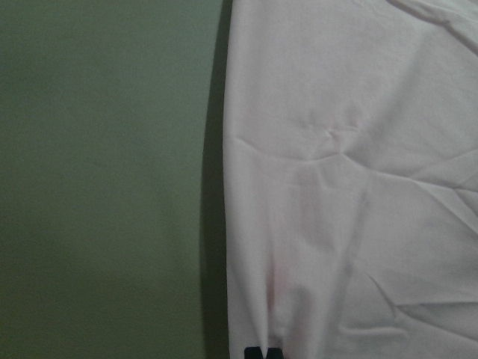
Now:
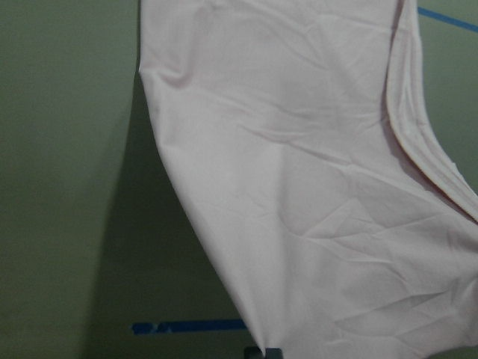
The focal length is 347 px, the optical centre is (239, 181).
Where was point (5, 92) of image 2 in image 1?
[18, 84]
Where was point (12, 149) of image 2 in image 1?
[23, 190]
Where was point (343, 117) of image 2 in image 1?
out of view
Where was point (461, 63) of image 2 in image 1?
out of view
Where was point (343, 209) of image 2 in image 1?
out of view
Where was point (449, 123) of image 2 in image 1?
out of view
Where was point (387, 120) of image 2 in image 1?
out of view
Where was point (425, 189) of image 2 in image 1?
out of view
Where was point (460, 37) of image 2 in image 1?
out of view
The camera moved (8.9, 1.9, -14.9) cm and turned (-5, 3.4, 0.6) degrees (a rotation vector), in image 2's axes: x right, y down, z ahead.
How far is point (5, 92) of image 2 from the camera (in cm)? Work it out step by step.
Match in image 1: (18, 84)
Lens distortion: small
Corrected for the turn = (18, 84) rotated by (5, -3.4, -0.6) degrees = (-21, 48)
Disparity in y = 48 - 92 = -44 px
Pixels from centre = 48 - 181 = -133 px
Depth = (focal length * move down - pixels from centre * move ahead) / disparity = (347 * 1.9 - (-133) * (-14.9)) / (-44) = (659.3 - 1981.7) / (-44) = -1322.4 / (-44) = 30.1 cm
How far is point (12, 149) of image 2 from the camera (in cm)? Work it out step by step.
Match in image 1: (23, 190)
Lens distortion: small
Corrected for the turn = (23, 190) rotated by (5, -3.4, -0.6) degrees = (-7, 162)
Disparity in x = -7 - 12 = -19 px
Pixels from centre = -7 - 239 = -246 px
Depth = (focal length * move right - pixels from centre * move ahead) / disparity = (347 * 8.9 - (-246) * (-14.9)) / (-19) = (3088.3 - 3665.4) / (-19) = -577.1 / (-19) = 30.4 cm
